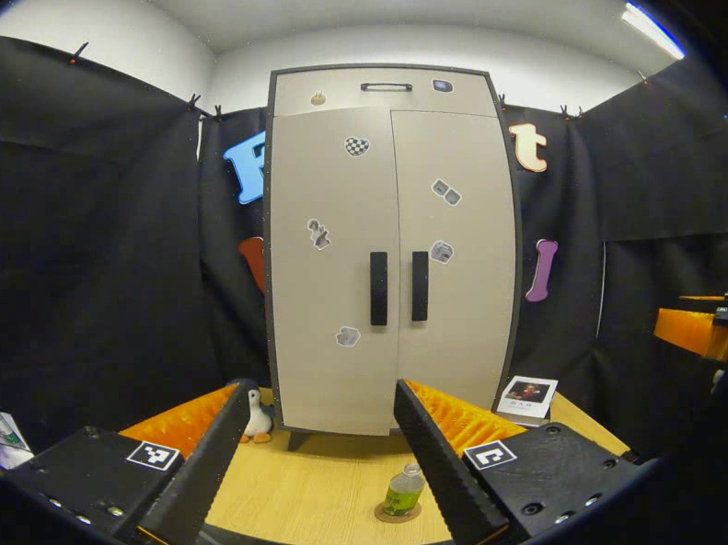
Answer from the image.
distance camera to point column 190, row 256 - 40 inches
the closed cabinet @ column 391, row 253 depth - 20 inches
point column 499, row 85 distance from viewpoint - 45 inches
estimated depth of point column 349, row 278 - 21 inches
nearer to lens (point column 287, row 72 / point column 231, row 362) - point column 287, row 72
